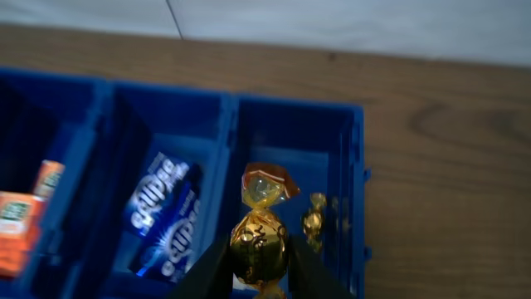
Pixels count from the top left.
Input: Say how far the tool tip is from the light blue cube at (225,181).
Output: I can't spot any light blue cube.
Input: Give the pixel coordinates of a small gold candy.
Output: (314,218)
